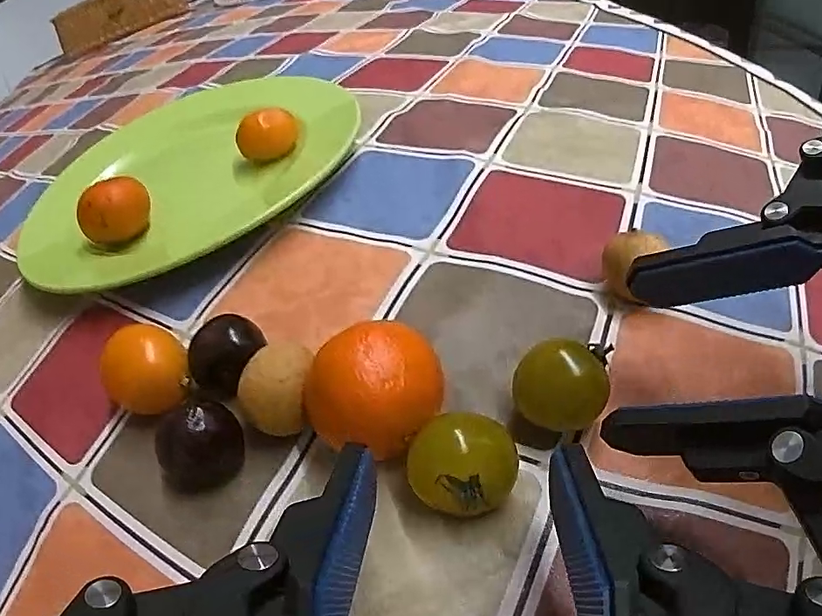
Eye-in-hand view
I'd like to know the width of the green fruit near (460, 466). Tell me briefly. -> The green fruit near (460, 466): about 2.8 centimetres.
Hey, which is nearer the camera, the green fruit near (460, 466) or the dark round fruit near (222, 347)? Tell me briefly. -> Should be the green fruit.
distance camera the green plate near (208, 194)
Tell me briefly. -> Somewhere near 26.3 centimetres.
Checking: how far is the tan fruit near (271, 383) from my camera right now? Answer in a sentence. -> Its depth is about 15.0 centimetres.
